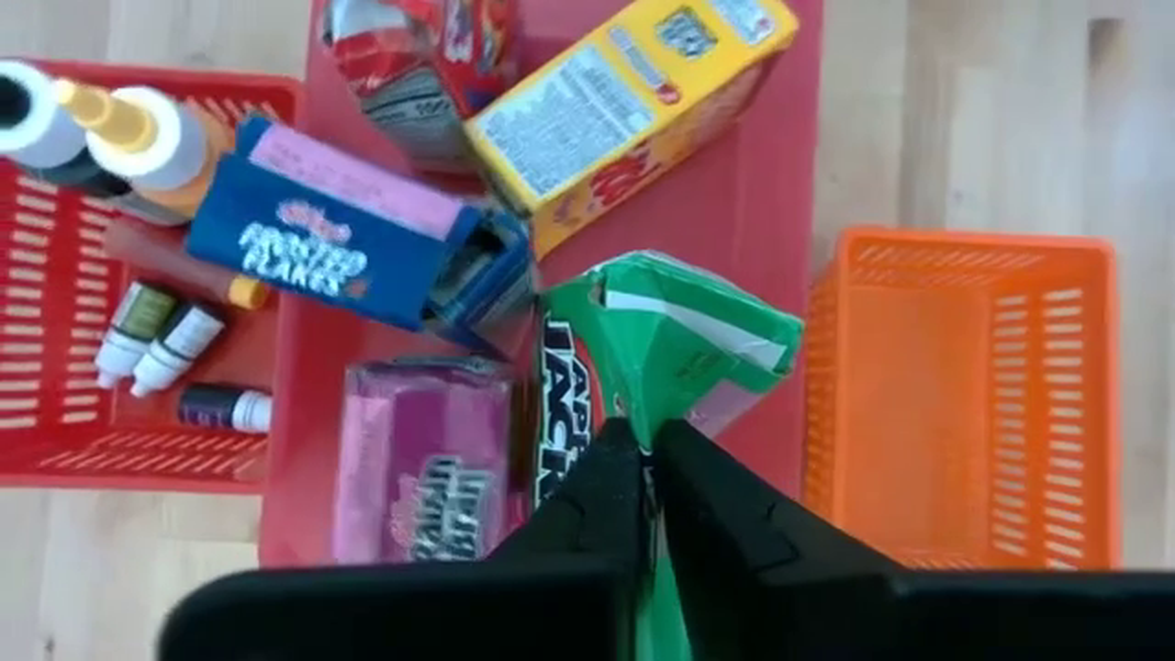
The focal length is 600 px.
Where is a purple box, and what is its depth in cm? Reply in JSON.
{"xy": [432, 459], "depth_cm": 14.9}
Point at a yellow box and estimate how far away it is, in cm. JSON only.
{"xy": [625, 92], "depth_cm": 20.1}
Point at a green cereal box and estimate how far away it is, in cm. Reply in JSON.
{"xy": [652, 377], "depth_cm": 9.9}
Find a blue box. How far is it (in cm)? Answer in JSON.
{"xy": [358, 228], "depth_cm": 14.4}
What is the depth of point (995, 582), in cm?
3.5
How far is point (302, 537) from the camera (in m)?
0.202
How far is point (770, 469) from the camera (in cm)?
21.2
